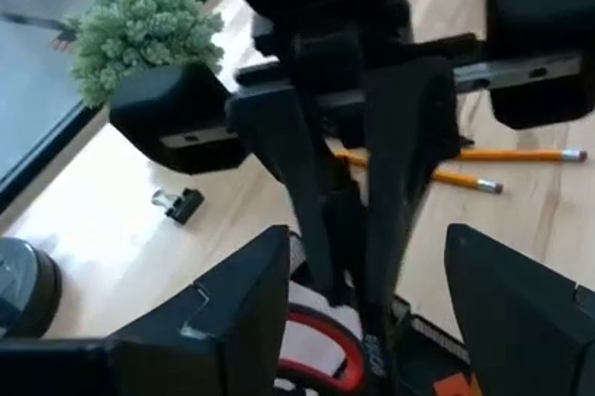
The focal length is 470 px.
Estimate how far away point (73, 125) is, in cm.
53.6
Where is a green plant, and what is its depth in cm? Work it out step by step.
Location: (145, 28)
Edge pixels: (75, 56), (214, 14)
Apparent size = √((214 - 75)² + (56 - 14)²) = 145 px
True size ≈ 13.4 cm
Distance from the camera = focal length · true size / apparent size = 470 · 13.4 / 145 = 43.4 cm
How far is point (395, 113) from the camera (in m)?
0.15
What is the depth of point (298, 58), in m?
0.17
